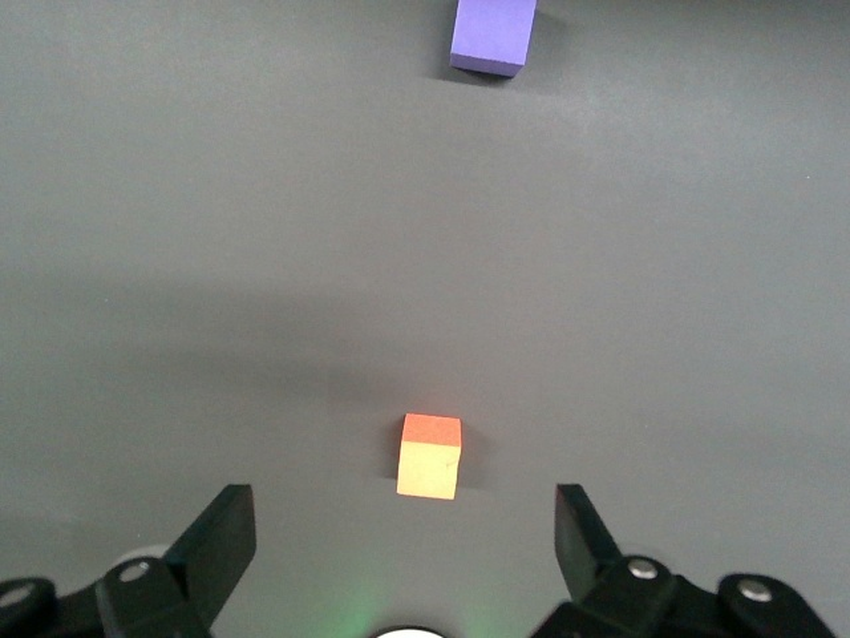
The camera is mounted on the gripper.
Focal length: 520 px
Input: To pick up the orange block near 429,457, how wide is it across?
Output: 5.9 centimetres.
Input: Depth-wise, the purple block near 492,39 or the orange block near 429,457: which comes first?
Output: The purple block.
